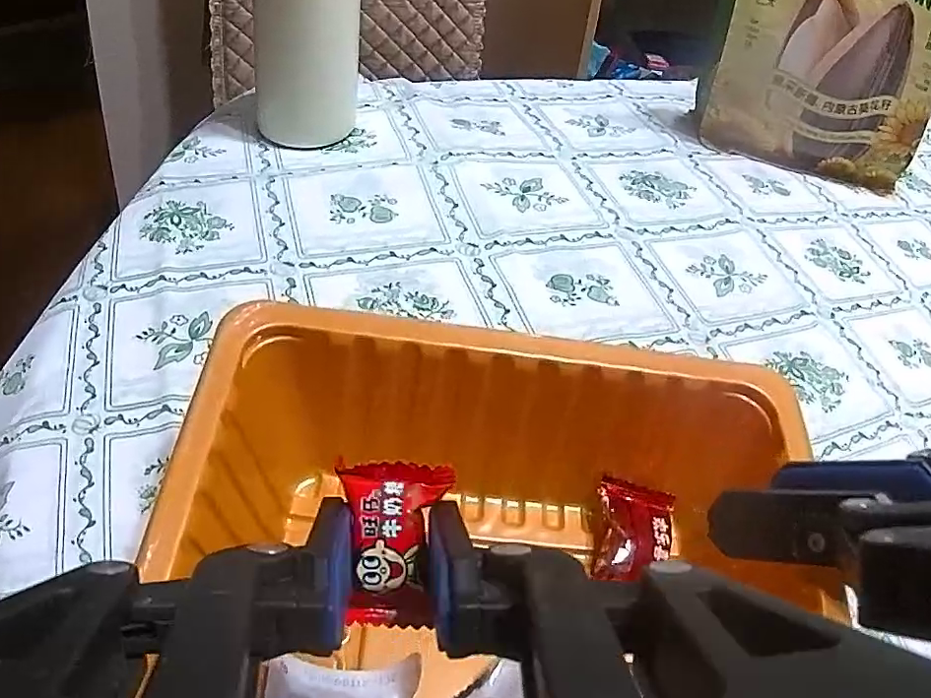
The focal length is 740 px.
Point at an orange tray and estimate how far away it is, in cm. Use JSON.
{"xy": [529, 417], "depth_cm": 26.4}
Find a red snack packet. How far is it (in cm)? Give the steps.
Pixel: (387, 493)
Opposite edges: (395, 462), (395, 623)
Size in the image = 623 − 462 = 161 px
Physical size ≈ 3.2 cm
Distance = focal length × physical size / size in the image = 740 × 3.2 / 161 = 14.7 cm
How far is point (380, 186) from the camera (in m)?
0.43
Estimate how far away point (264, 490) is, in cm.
25.2
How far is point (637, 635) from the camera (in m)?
0.09
